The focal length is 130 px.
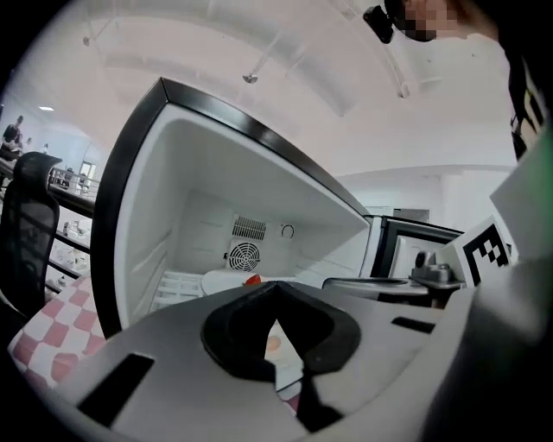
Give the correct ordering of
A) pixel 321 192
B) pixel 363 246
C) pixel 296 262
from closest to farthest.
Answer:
pixel 321 192 < pixel 363 246 < pixel 296 262

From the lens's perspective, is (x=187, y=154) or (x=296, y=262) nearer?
(x=187, y=154)

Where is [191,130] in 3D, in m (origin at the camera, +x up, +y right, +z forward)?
(0.065, -0.062, 0.074)

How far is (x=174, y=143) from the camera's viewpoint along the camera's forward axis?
8.2 cm

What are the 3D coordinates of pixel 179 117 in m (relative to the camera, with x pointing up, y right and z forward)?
(0.067, -0.064, 0.061)

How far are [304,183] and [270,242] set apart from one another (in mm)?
245

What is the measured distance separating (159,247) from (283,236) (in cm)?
29.7

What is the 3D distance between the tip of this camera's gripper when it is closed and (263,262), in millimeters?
242

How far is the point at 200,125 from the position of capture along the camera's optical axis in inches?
2.74

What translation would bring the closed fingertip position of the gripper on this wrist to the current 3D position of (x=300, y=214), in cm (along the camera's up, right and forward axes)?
(6.5, 4.4, 17.4)

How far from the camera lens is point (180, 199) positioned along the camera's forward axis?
196 millimetres

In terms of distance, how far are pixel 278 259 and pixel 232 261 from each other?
142 millimetres

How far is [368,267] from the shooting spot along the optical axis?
0.236 m

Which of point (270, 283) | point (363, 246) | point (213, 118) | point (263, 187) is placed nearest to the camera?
point (213, 118)

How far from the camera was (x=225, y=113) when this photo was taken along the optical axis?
75 millimetres

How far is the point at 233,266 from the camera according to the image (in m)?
0.287

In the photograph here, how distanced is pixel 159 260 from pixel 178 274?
8.2 centimetres

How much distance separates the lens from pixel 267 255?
0.348 meters

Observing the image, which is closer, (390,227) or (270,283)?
(270,283)

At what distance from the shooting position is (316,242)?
351mm

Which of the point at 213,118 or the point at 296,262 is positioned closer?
the point at 213,118

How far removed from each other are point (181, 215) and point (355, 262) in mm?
380

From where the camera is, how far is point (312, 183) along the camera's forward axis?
13.1cm

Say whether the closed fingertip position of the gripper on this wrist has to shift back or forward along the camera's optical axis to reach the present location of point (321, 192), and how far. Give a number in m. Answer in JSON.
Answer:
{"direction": "forward", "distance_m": 0.032}

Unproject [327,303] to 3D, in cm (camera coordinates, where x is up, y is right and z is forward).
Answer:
(-4.9, 3.0, 6.6)

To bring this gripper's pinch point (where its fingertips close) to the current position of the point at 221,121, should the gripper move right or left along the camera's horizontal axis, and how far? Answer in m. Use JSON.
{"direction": "left", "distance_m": 0.046}

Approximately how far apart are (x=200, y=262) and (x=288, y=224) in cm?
24.7
